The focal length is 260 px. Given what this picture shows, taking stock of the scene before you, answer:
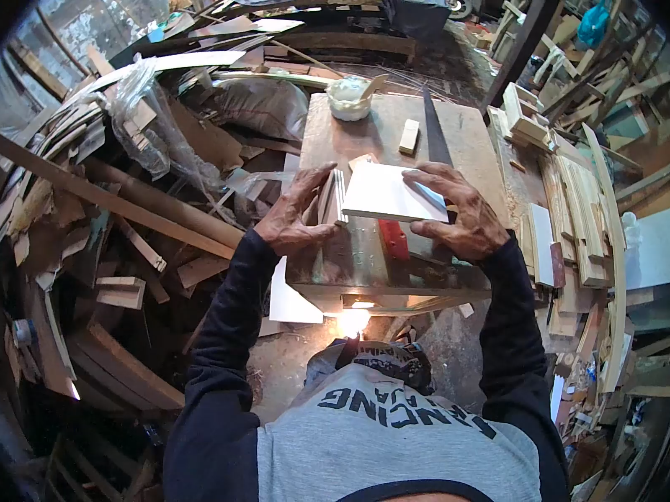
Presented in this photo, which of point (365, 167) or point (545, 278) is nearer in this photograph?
point (365, 167)

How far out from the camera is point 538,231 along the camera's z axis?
442mm

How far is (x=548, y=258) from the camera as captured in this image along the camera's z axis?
0.434 m

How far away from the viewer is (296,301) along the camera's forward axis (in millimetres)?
1202

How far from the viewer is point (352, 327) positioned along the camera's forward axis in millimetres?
1297

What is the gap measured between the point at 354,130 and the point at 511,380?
0.496 meters

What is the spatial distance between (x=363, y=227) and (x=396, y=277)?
0.093 metres

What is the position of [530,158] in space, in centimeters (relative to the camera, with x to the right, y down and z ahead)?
(53.6, -26.1, 52.2)

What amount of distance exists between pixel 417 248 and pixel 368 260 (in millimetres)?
78

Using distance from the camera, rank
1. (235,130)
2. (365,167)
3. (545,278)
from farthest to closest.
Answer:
(235,130) → (545,278) → (365,167)

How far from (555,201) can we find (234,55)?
1145 mm

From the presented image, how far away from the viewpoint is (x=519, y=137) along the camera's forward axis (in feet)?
1.709

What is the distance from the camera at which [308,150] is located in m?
0.455

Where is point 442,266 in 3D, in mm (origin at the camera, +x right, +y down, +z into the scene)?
(167, 23, 377)

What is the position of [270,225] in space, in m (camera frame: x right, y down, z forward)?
(-0.080, -0.032, 0.316)

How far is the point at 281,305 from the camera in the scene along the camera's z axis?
119.8cm

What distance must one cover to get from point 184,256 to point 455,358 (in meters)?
1.569

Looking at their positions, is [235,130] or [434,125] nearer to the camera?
[434,125]

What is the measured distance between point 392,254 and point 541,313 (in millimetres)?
405

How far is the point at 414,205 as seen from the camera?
0.988 ft

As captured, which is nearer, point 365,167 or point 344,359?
point 365,167

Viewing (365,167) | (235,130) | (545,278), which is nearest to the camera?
(365,167)

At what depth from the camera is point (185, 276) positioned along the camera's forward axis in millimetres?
1185
